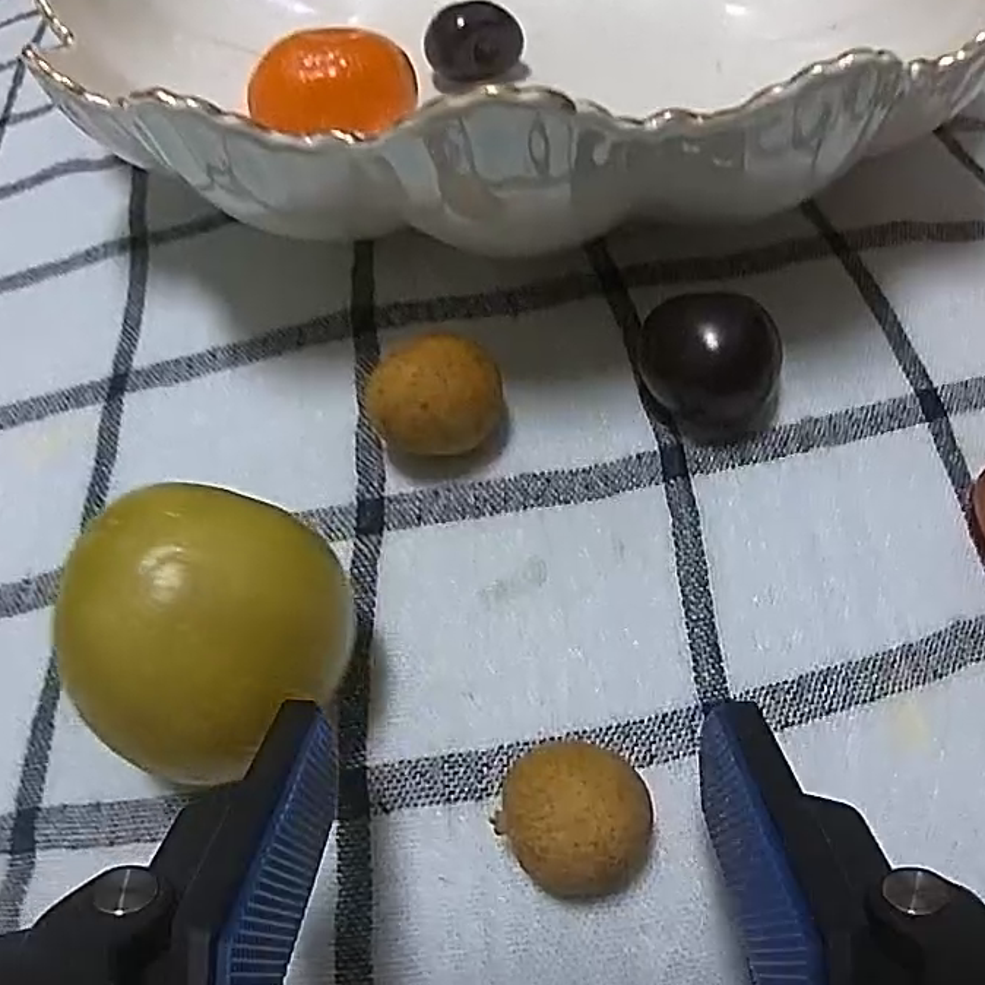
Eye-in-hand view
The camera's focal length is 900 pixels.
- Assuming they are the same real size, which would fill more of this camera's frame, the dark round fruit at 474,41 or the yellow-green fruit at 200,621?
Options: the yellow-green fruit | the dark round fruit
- the yellow-green fruit
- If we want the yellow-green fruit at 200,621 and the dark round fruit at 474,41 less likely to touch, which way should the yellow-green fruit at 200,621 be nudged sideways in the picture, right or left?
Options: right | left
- left
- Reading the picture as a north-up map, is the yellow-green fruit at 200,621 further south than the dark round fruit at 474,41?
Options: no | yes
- yes
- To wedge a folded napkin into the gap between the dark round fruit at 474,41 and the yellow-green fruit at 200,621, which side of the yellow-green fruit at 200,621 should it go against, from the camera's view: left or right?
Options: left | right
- right
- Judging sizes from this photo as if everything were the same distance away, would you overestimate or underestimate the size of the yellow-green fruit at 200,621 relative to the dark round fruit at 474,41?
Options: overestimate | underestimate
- overestimate
